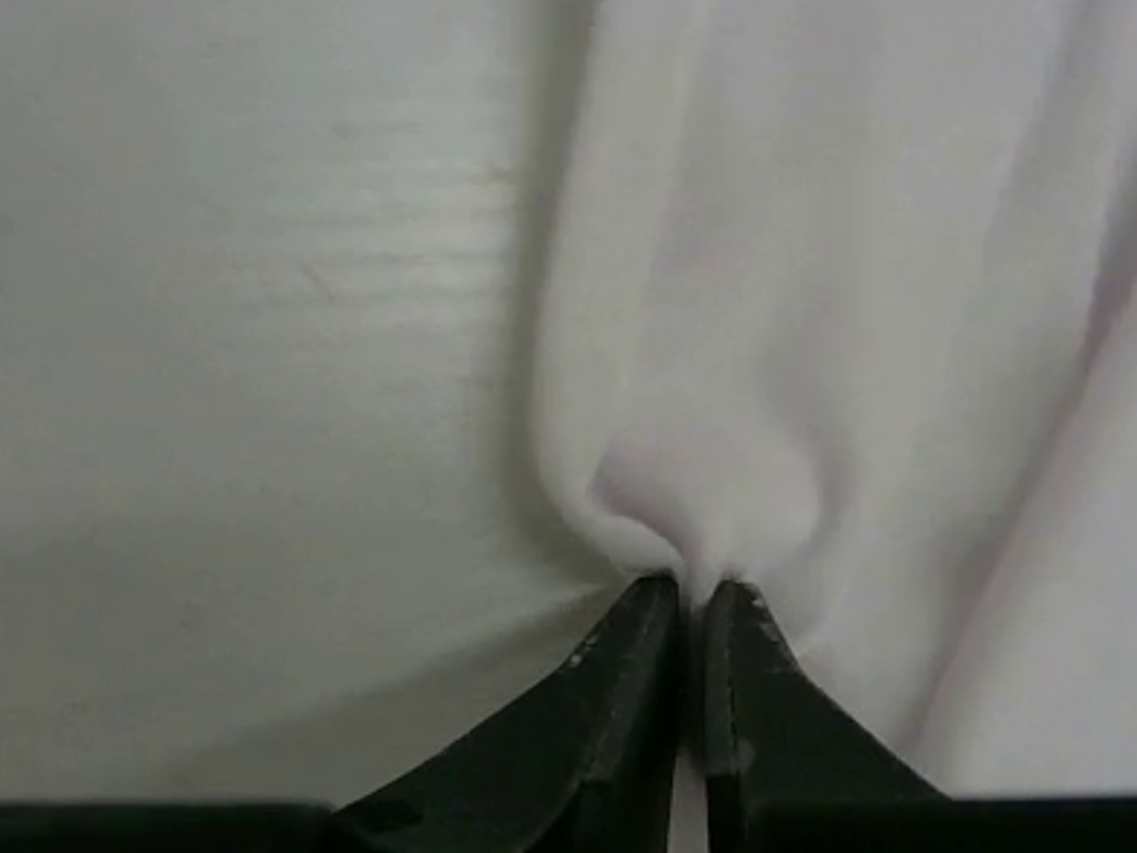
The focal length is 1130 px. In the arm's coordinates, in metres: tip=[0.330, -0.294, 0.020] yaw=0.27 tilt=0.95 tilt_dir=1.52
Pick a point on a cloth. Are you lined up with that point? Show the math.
Cloth: pixel (1060, 285)
Where the gripper would land if it went straight down: (679, 606)
Offset right in the picture ≈ 0.057 m
Offset up in the picture ≈ 0.046 m
Picture right, in the arm's axes = (cos(yaw), sin(yaw)) = (cos(0.27), sin(0.27)) = (0.964, 0.267)
Picture up, in the arm's axes = (-sin(yaw), cos(yaw)) = (-0.267, 0.964)
Move = offset right * picture right + offset up * picture up = 0.057 * (0.964, 0.267) + 0.046 * (-0.267, 0.964) = (0.043, 0.060) m
New position = tip + move = (0.330, -0.294) + (0.043, 0.060) = (0.373, -0.234) m
Length of the move = sqrt(0.043^2 + 0.060^2) = 0.074 m
Lined up (within 0.02 m)? 0.074 >= 0.02, so no
